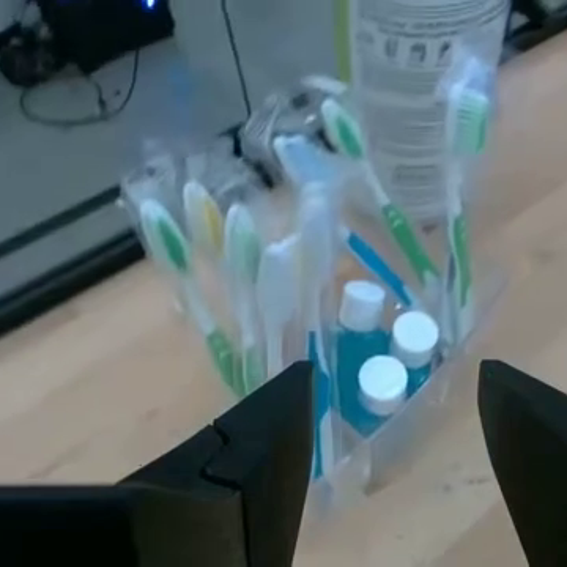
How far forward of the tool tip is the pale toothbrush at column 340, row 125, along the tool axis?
around 14.4 centimetres
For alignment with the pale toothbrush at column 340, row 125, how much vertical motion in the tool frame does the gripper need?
up: 4.6 centimetres
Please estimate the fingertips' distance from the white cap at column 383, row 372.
around 12.9 centimetres
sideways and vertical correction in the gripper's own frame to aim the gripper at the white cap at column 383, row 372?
right: 0.6 centimetres / down: 6.2 centimetres
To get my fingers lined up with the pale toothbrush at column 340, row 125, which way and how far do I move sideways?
left: 1.4 centimetres
